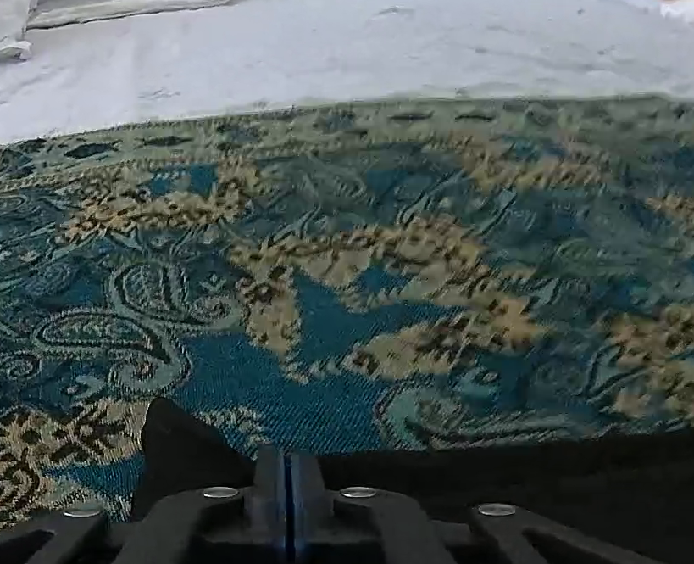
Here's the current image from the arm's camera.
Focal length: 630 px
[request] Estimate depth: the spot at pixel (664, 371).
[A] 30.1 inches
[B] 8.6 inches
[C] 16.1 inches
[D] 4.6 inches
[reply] B
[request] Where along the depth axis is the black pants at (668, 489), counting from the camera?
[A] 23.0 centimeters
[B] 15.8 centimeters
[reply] B
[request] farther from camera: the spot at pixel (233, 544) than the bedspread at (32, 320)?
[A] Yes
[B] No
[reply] B
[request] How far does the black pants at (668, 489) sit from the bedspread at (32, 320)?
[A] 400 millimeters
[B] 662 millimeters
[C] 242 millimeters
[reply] C
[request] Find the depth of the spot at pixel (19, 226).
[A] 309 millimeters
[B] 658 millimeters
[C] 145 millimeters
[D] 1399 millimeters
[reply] A
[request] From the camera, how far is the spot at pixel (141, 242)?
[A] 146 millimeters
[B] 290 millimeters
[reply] B
